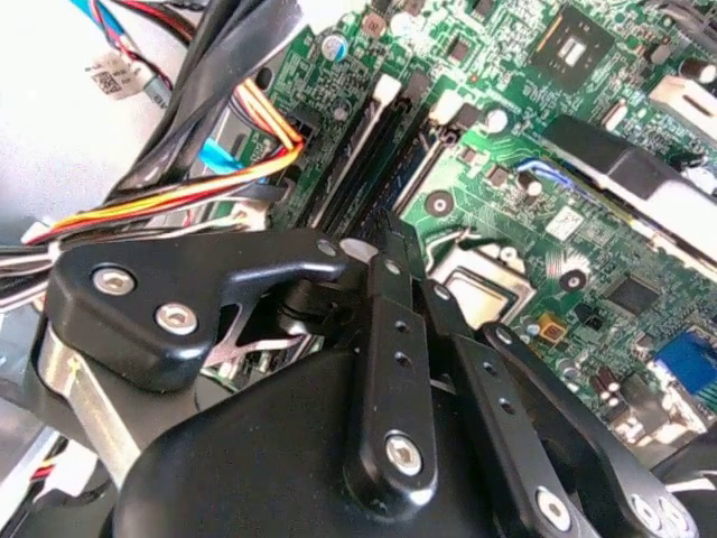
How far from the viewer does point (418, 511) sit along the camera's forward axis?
0.064 m

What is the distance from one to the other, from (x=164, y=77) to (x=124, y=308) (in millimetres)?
87

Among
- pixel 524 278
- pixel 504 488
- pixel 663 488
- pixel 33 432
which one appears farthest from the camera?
pixel 524 278

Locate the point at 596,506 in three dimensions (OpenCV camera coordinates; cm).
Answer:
(4.7, 4.7, 8.6)

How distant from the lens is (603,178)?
112 millimetres

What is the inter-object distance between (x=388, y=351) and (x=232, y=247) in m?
0.042

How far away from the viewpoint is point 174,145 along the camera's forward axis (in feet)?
0.398

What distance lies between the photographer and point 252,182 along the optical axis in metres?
0.140

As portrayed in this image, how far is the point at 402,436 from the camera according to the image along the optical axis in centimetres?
6.8

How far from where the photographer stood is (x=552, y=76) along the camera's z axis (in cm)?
16.0

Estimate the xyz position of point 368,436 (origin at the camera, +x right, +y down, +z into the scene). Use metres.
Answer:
(0.002, 0.025, 0.065)

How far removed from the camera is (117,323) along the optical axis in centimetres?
6.8

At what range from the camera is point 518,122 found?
0.553 ft

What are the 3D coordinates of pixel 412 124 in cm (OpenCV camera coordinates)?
(2.0, -5.1, 16.1)

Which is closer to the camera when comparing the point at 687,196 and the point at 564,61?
the point at 687,196

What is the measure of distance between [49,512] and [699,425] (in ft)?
1.053

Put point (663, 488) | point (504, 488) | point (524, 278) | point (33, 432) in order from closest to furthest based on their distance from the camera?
point (504, 488) → point (663, 488) → point (33, 432) → point (524, 278)

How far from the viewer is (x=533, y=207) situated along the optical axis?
0.186 m

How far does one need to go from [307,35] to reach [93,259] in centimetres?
11.4

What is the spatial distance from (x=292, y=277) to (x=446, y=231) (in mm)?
102

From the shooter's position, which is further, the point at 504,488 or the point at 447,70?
the point at 447,70

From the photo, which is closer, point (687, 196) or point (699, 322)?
point (687, 196)

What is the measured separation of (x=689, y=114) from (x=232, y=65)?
154 millimetres
